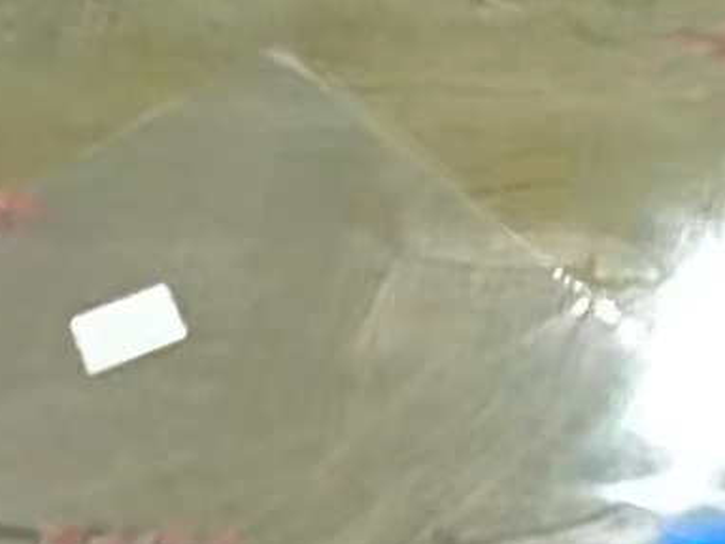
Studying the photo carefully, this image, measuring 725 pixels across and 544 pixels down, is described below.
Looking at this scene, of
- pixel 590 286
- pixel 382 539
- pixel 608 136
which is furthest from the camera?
pixel 608 136

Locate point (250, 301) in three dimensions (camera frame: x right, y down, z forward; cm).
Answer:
(-4.4, 1.1, 58.6)

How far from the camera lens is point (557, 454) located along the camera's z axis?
522 millimetres

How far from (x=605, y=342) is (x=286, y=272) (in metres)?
0.13

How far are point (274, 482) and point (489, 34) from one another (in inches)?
10.09

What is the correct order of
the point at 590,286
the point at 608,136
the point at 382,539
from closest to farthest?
the point at 382,539 < the point at 590,286 < the point at 608,136

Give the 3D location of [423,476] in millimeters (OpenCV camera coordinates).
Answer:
(21, 71, 523)

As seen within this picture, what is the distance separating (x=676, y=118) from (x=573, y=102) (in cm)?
4.6

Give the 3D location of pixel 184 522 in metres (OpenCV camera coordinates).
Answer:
(-0.061, 0.086, 0.522)

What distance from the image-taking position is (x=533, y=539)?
1.654ft

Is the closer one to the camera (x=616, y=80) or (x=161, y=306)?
(x=161, y=306)

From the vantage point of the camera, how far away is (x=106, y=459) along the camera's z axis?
1.783 ft

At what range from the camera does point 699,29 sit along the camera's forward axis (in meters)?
0.66

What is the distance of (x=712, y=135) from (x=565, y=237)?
0.09 metres

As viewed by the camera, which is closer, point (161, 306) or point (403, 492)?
point (403, 492)

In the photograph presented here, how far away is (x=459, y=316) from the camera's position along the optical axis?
56.7cm

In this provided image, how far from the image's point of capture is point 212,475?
0.54 meters

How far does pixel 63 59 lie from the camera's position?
0.69 meters

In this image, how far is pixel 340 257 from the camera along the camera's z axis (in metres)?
0.59

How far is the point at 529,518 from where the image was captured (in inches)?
20.03

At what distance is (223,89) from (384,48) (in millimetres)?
77

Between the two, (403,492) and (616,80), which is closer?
(403,492)

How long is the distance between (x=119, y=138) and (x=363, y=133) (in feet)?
0.35
